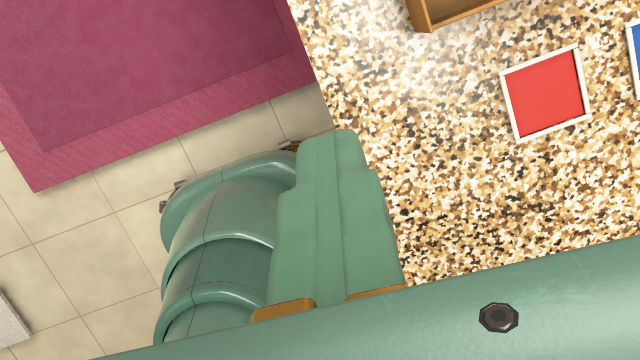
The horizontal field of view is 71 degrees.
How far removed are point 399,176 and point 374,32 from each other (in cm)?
14.4

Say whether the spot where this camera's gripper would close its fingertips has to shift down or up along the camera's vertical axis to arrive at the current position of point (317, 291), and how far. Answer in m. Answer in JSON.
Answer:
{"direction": "down", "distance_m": 0.029}

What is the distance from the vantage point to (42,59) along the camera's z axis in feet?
4.11

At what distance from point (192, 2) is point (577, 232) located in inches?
43.06

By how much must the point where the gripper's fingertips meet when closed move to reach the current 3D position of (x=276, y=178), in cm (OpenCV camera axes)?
(-11.4, 0.3, 98.3)

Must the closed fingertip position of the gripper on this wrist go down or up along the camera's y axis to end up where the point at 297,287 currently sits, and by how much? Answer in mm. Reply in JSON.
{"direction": "down", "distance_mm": 29}

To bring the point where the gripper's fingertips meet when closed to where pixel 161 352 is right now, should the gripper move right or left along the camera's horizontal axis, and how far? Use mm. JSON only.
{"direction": "left", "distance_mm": 29}

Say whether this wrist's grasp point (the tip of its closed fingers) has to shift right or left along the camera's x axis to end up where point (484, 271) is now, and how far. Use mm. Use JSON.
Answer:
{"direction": "right", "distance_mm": 19}

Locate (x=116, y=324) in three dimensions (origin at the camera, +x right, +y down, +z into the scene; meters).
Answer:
(-0.708, 0.503, 1.570)

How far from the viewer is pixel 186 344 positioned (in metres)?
0.07

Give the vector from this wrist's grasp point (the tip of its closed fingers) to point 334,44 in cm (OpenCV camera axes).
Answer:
(0.9, -11.9, 26.8)

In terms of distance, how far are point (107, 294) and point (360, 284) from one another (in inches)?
65.39

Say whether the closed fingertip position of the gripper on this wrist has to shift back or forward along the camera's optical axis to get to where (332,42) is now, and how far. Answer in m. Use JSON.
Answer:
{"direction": "forward", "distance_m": 0.268}

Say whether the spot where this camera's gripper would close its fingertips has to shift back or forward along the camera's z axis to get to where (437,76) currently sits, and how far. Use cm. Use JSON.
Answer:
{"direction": "forward", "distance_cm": 27.9}

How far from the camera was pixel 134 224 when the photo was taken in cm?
145.1

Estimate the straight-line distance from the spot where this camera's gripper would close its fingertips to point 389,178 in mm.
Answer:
319

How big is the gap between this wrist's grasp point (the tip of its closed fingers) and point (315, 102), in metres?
1.20

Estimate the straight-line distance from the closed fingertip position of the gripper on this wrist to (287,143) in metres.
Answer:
1.09

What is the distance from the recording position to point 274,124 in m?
1.35

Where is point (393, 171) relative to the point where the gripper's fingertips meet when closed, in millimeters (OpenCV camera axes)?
(71, -2, 309)
